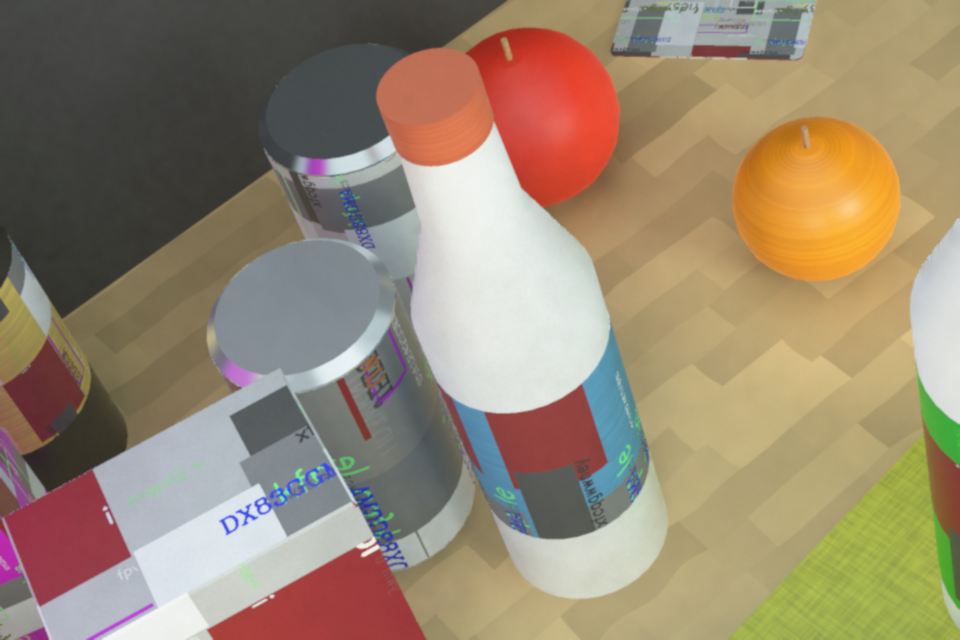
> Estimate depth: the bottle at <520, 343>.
around 0.608 meters
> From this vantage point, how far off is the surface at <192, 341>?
around 0.840 meters
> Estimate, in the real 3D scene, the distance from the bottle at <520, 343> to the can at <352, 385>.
around 0.075 meters
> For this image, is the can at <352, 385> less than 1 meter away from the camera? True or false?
true
